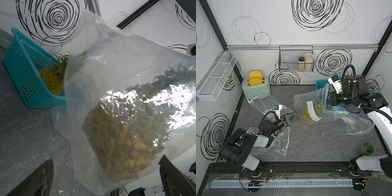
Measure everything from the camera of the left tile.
Need to know the nearer one: point (47, 188) or the teal basket near (26, 73).
Out of point (47, 188) and the teal basket near (26, 73), closest to the camera is point (47, 188).

For this image, determine the depth of point (41, 84).
The range from the camera to point (41, 84) is 13.3 inches.

Check: point (31, 131) nearer than 8 inches to camera? Return a boolean.
False

Need to know the nearer one: point (66, 181) or point (177, 14).
Of point (66, 181) and point (177, 14), the lower depth value goes to point (66, 181).

How far does the camera sit from point (184, 39)?
The distance between the camera and point (184, 39) comes out to 28.6 inches.

Check whether the distance from the camera to point (11, 186) is below 4 inches. Return a boolean.
False

